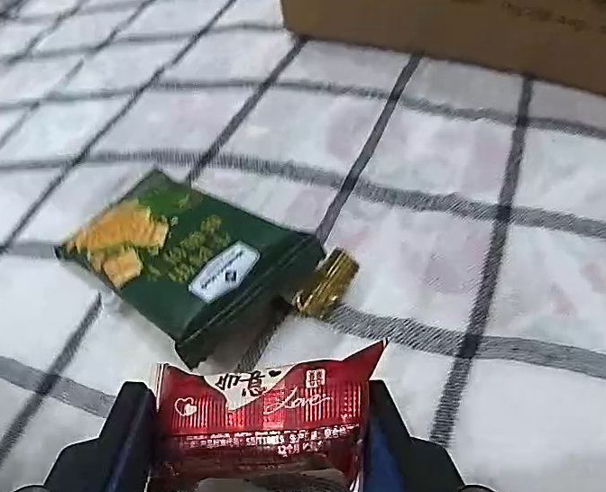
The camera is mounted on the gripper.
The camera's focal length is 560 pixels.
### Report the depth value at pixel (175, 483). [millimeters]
107 mm.

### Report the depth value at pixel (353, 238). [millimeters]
192 mm.

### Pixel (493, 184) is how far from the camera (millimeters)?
202 mm.

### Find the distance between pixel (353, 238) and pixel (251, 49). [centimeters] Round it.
13 cm.

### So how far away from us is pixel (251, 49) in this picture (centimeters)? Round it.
27 cm.

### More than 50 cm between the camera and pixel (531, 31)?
No.

